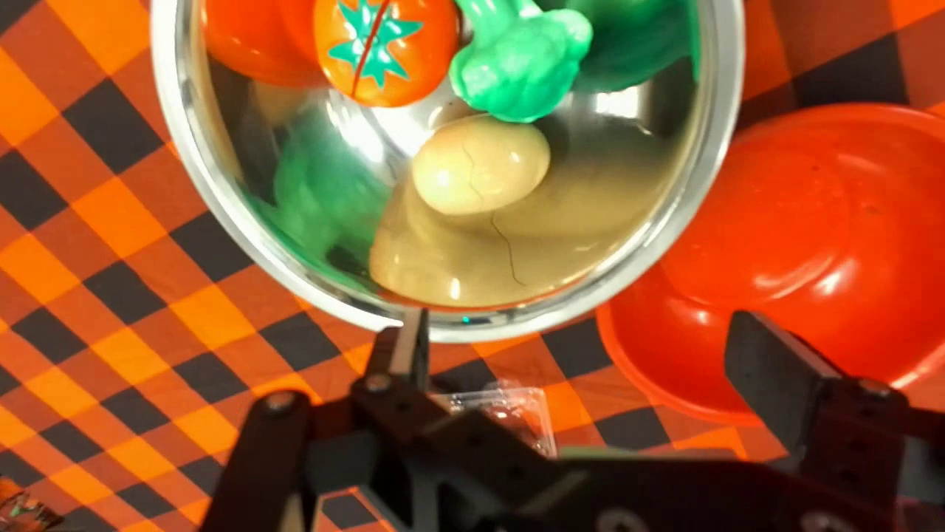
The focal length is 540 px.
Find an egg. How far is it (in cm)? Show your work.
Pixel: (484, 165)
Edges: (413, 185), (547, 142)
Span in the image = sqrt((547 - 413)**2 + (185 - 142)**2) = 141 px
Physical span ~ 6.4 cm
Distance = focal length * physical span / span in the image = 540 * 6.4 / 141 = 24.5 cm
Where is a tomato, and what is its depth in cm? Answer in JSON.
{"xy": [424, 63], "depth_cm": 22.1}
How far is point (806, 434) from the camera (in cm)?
12.7
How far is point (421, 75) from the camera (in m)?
0.224
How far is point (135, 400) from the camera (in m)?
0.400
